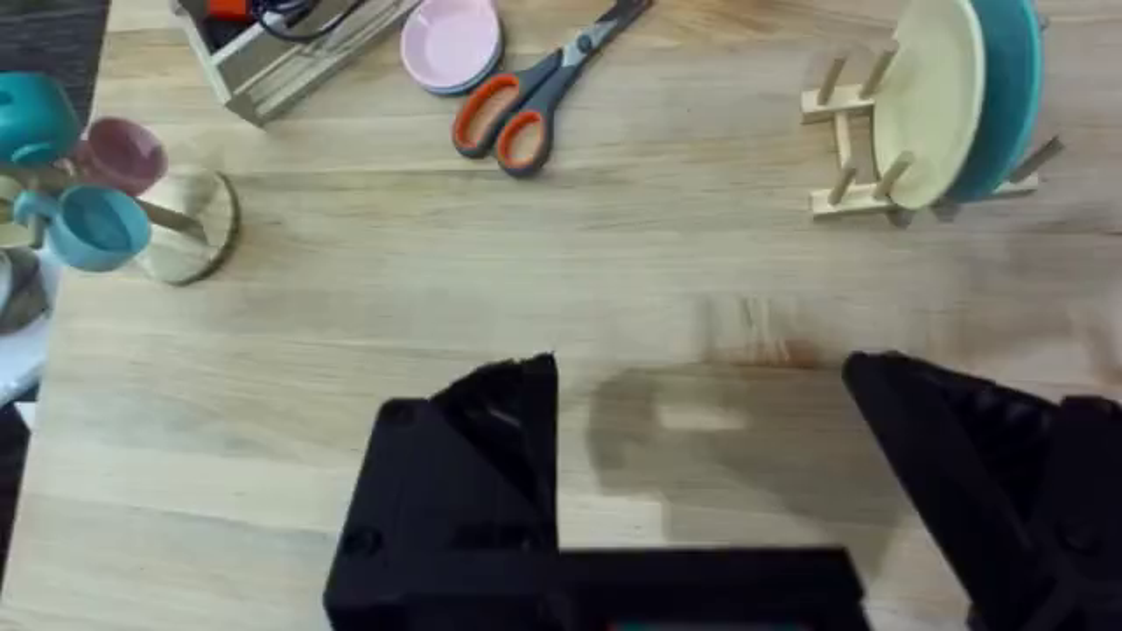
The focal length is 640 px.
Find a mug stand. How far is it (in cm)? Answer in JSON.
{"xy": [172, 219], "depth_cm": 50.5}
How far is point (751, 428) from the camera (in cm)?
40.8
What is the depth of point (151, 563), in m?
0.492
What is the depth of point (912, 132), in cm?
35.2
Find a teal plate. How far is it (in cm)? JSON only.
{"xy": [1014, 88], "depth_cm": 30.4}
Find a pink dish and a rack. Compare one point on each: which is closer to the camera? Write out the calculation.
Pink dish: at (453, 41), depth ≈ 49.0 cm
Rack: at (861, 167), depth ≈ 40.8 cm
Compare the depths: 40.8 < 49.0
Answer: rack
